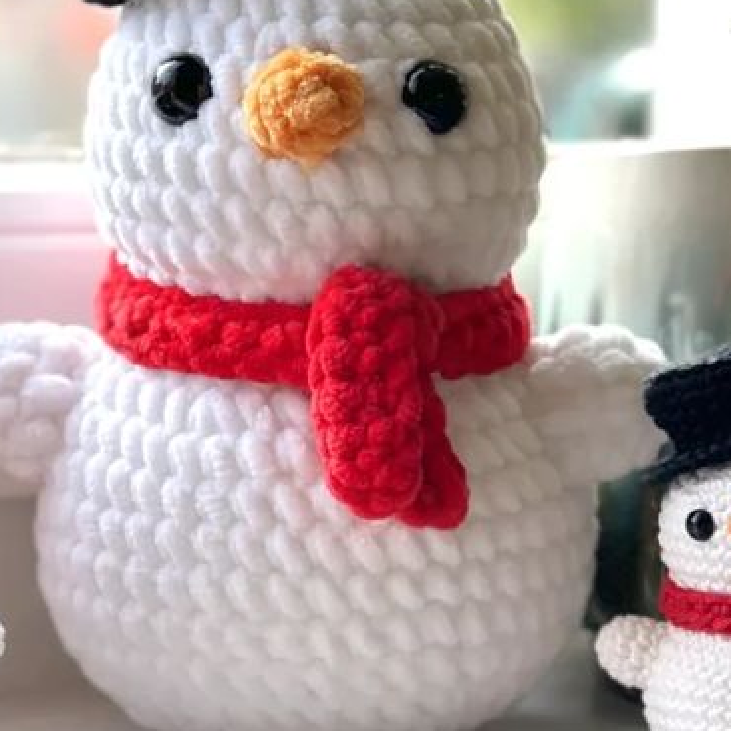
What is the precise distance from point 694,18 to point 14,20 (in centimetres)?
35

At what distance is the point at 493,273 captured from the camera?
56cm

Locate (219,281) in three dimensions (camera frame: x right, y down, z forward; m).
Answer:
(-0.04, -0.02, 0.54)

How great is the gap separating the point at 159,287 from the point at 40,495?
8 centimetres

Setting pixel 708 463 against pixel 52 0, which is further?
pixel 52 0

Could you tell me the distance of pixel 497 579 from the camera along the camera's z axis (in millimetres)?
542

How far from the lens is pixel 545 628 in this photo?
0.56 meters

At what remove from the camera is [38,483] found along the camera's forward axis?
60 cm

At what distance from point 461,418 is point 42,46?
0.42 metres

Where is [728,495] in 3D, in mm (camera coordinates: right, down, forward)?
(99, 35, 505)

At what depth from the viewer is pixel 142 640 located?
54 cm

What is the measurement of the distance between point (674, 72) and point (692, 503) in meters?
0.48

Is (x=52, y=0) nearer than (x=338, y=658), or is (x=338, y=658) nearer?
(x=338, y=658)

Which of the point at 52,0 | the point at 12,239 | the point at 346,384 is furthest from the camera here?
the point at 52,0

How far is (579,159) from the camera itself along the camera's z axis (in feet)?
2.10

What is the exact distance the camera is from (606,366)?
571 millimetres

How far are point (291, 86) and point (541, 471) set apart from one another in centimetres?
15

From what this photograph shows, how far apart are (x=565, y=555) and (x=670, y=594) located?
1.9 inches

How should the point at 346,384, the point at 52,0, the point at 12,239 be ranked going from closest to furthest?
the point at 346,384 → the point at 12,239 → the point at 52,0

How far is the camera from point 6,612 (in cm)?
66

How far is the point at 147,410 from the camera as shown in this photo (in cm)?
55

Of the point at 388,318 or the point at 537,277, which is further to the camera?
the point at 537,277

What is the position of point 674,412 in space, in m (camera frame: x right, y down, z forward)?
(0.09, 0.01, 0.52)
